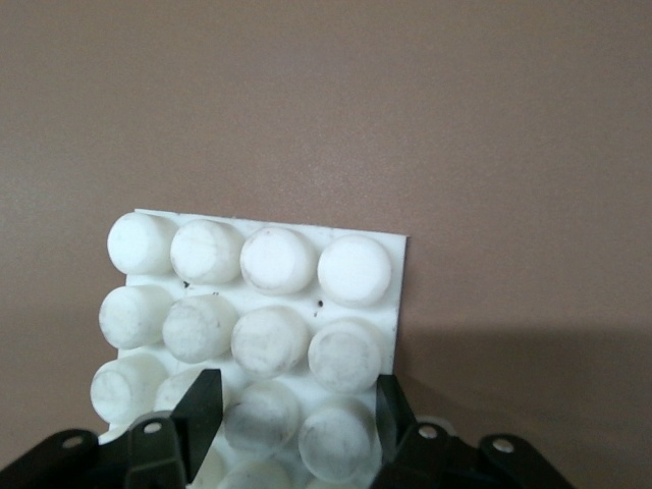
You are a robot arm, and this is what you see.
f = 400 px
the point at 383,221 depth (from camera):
16.4 cm
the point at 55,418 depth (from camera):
20.3 cm
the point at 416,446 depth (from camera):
10.4 cm
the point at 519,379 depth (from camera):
14.8 cm
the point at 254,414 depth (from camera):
15.6 cm
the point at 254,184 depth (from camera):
18.1 cm
